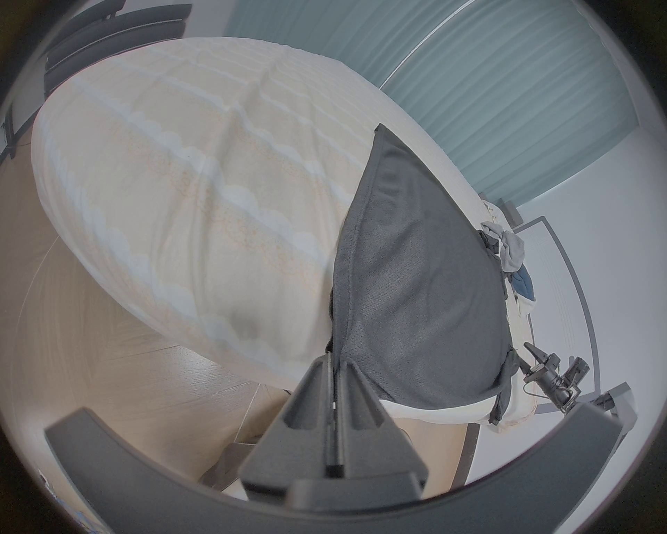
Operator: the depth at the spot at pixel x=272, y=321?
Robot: 9.6 cm
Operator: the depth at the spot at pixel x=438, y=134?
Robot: 111.7 cm
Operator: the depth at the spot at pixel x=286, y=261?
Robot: 11.0 cm
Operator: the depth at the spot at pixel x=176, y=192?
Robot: 8.2 cm
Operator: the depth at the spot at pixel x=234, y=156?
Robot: 11.2 cm
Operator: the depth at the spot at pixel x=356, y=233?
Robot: 14.3 cm
